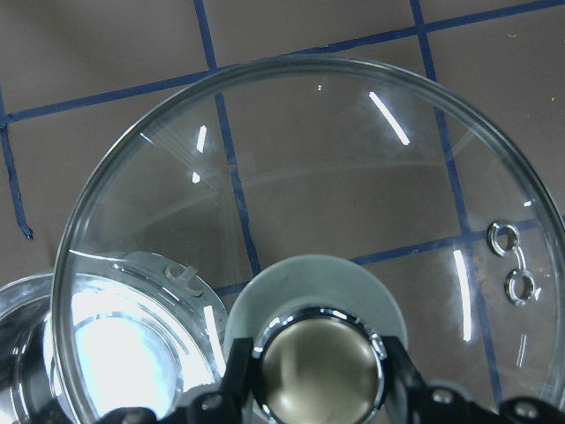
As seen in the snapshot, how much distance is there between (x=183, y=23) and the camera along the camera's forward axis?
45.8 centimetres

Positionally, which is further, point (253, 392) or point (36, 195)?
point (36, 195)

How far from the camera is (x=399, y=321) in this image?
0.551 ft

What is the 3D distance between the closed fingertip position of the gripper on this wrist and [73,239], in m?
0.144

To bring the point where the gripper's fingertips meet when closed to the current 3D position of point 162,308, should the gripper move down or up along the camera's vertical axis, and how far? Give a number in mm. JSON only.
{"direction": "down", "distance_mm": 23}

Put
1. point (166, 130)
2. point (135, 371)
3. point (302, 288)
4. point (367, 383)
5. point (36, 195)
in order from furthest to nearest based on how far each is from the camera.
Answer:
point (36, 195) > point (135, 371) > point (166, 130) > point (302, 288) > point (367, 383)

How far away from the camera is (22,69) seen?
455 mm

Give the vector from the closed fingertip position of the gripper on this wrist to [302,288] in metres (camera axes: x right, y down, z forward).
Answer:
(-0.005, -0.027, 0.009)

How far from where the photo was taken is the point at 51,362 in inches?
16.16

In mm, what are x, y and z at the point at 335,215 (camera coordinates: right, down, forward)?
(54, 7, 454)

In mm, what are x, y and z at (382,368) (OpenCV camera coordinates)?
(32, 53, 136)

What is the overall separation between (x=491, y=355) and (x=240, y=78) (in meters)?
0.431

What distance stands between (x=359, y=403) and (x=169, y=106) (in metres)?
0.161

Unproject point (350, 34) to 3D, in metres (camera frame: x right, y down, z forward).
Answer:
(0.071, -0.197, 0.459)

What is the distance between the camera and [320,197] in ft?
1.491

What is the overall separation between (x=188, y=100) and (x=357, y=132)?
27.9 cm

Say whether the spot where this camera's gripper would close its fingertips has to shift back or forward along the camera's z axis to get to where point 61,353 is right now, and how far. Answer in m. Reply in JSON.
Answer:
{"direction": "forward", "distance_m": 0.048}

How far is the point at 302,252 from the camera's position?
45.4cm

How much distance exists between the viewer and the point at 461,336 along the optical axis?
1.511ft

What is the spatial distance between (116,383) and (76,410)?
0.166 meters

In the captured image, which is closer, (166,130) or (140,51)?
(166,130)

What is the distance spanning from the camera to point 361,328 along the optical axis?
140 mm

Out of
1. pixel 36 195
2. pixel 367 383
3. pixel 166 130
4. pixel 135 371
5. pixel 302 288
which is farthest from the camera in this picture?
pixel 36 195

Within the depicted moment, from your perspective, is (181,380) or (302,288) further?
(181,380)

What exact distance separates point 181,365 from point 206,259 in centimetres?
12.5

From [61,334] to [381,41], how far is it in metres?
0.419

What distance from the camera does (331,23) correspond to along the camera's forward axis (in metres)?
0.459
